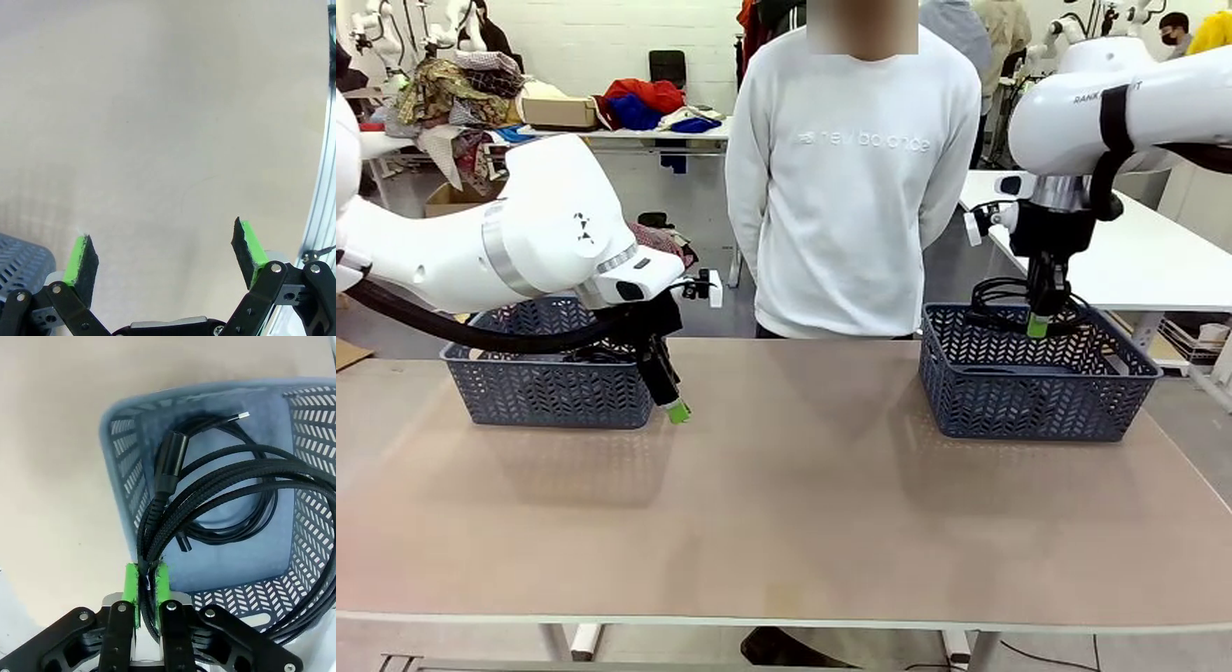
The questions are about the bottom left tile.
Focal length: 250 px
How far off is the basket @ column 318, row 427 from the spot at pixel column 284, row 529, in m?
0.172
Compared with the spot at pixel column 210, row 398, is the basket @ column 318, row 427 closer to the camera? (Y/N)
Y.
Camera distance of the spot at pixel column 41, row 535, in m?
0.356
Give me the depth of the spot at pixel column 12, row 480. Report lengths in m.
0.321
